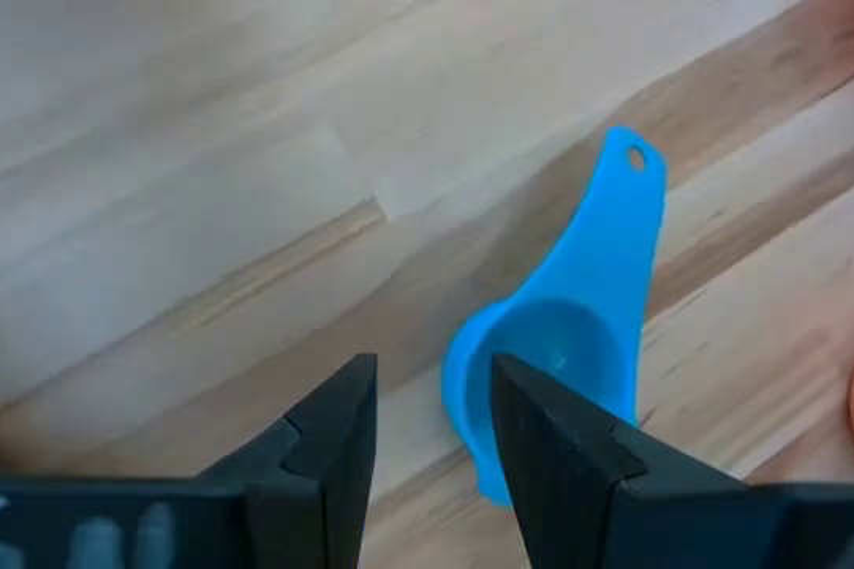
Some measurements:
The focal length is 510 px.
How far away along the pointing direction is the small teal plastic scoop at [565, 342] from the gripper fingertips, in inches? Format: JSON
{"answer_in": 2.8}
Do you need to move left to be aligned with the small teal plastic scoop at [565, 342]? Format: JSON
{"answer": false}
